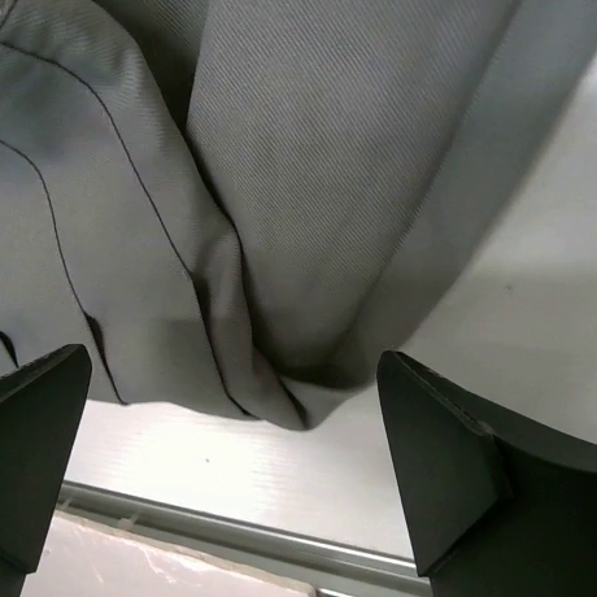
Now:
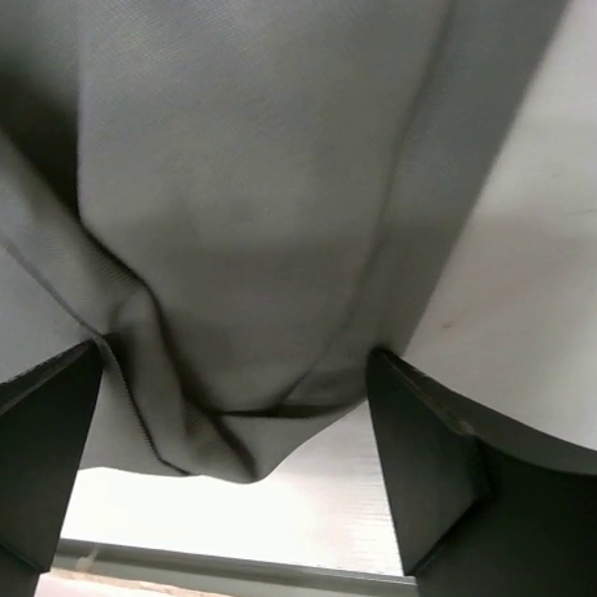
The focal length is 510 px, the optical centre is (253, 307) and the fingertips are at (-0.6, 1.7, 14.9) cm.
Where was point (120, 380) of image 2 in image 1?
[197, 321]
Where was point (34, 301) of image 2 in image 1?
[142, 227]
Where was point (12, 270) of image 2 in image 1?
[133, 193]
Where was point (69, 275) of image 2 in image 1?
[177, 206]
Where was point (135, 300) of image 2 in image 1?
[224, 238]
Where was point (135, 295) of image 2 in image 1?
[225, 233]
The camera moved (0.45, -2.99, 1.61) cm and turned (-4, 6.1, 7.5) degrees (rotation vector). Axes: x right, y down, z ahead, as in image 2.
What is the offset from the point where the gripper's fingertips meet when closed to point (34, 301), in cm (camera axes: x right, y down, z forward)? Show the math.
In image 1: (142, 227)
Lens distortion: small
Corrected for the turn = (142, 227) rotated by (4, -6.1, -7.5) degrees = (69, 207)
Parallax in y = 207 - 301 = -94 px
Pixels from centre = 207 - 307 = -100 px
Depth = (focal length · move down - pixels from centre · move ahead) / parallax = (510 · (-2.99) - (-100) · 1.61) / (-94) = (-1524.9 - (-161)) / (-94) = -1363.9 / (-94) = 14.5 cm
Right of the camera = (x - centre x) · depth / focal length = (34 - 253) · 14.5 / 510 = -6.2 cm
Down from the camera = (y - centre y) · depth / focal length = (301 - 307) · 14.5 / 510 = -0.2 cm
From the fingertips = (right, down, depth) - fingertips = (-6.2, -0.2, 14.5) - (-0.6, 1.7, 14.9) = (-5.6, -1.9, -0.4) cm
If I closed now, would that point be between the fingertips? no
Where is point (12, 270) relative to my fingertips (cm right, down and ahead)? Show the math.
In image 1: (133, 193)
Lens distortion: small
Corrected for the turn = (133, 193) rotated by (4, -6.1, -7.5) degrees = (54, 172)
Parallax in y = 172 - 270 = -98 px
Pixels from centre = 172 - 307 = -135 px
Depth = (focal length · move down - pixels from centre · move ahead) / parallax = (510 · (-2.99) - (-135) · 1.61) / (-98) = (-1524.9 - (-217.35)) / (-98) = -1307.55 / (-98) = 13.3 cm
Right of the camera = (x - centre x) · depth / focal length = (12 - 253) · 13.3 / 510 = -6.3 cm
Down from the camera = (y - centre y) · depth / focal length = (270 - 307) · 13.3 / 510 = -1.0 cm
From the fingertips = (right, down, depth) - fingertips = (-6.3, -1.0, 13.3) - (-0.6, 1.7, 14.9) = (-5.7, -2.7, -1.6) cm
If I closed now, would that point be between the fingertips? no
